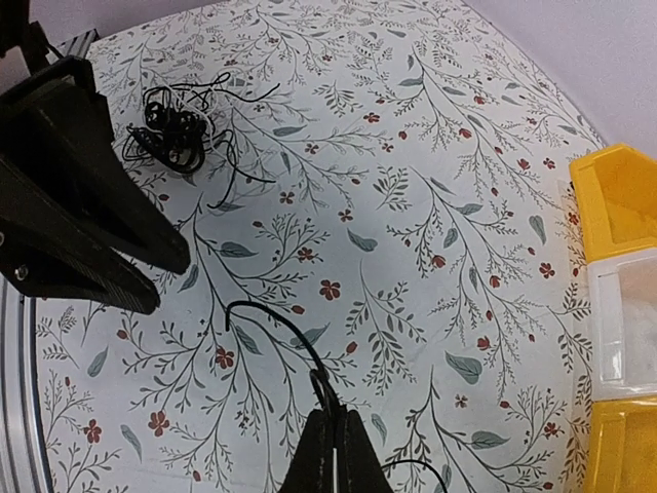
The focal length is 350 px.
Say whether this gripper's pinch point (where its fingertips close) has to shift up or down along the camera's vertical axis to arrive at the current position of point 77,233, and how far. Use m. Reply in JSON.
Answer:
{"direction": "up", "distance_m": 0.055}

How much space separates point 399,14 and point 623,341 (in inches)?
21.70

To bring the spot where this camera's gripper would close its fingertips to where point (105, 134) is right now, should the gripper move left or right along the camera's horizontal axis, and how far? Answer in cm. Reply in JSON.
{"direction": "left", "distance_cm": 7.7}

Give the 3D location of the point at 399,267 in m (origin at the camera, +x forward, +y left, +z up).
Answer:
(0.279, -0.057, -0.019)

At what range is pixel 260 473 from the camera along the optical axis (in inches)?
8.00

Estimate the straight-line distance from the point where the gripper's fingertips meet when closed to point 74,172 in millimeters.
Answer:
110

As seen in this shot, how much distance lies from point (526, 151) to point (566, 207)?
8.0cm

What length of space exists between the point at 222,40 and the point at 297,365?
17.76 inches

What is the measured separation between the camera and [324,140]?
1.116 feet

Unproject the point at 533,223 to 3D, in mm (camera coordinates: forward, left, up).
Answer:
(303, -199, 20)

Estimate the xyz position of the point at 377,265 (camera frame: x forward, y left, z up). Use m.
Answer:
(0.279, -0.038, -0.017)

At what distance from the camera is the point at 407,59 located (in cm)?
41.8

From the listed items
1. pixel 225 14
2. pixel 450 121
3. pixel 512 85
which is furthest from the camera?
pixel 225 14

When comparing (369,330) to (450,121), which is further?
(450,121)

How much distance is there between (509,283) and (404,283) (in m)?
0.10

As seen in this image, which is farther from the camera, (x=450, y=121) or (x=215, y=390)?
(x=450, y=121)

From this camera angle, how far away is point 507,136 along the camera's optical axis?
35.8cm

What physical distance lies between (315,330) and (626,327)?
30.0 centimetres

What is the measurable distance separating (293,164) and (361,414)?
0.740 ft

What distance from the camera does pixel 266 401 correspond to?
0.23 metres

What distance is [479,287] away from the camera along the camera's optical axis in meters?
0.27

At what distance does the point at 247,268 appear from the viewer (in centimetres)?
27.5

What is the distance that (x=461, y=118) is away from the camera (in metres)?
0.36

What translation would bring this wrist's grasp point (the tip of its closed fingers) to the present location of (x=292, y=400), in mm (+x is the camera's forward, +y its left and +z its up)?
(136, 28, -57)

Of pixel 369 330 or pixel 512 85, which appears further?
pixel 512 85

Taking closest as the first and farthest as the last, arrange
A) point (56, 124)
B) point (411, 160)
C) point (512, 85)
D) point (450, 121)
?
point (56, 124)
point (411, 160)
point (450, 121)
point (512, 85)

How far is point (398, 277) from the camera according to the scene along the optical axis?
0.901ft
